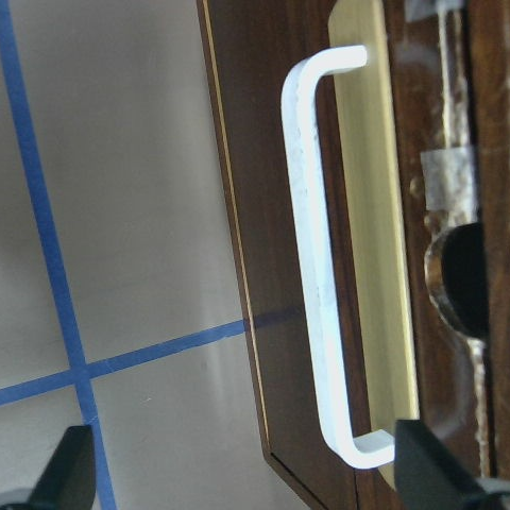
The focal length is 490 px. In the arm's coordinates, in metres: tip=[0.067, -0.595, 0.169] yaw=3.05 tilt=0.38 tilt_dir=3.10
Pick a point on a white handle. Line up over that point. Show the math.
White handle: pixel (371, 451)
Where the gripper would land: (124, 323)
Offset right in the picture ≈ 0.068 m
Offset up in the picture ≈ -0.027 m
Picture right, in the arm's axes = (cos(yaw), sin(yaw)) = (cos(3.05), sin(3.05)) = (-0.996, 0.091)
Picture up, in the arm's axes = (-sin(yaw), cos(yaw)) = (-0.091, -0.996)
Move = offset right · picture right + offset up · picture up = 0.068 · (-0.996, 0.091) + (-0.027) · (-0.091, -0.996) = (-0.065, 0.033) m
Target = tip + move = (0.067, -0.595) + (-0.065, 0.033) = (0.002, -0.562) m
Distance to move = √((-0.065)² + 0.033²) = 0.073 m
Lined up before the move (within 0.02 m)? 0.073 ≥ 0.02, so no
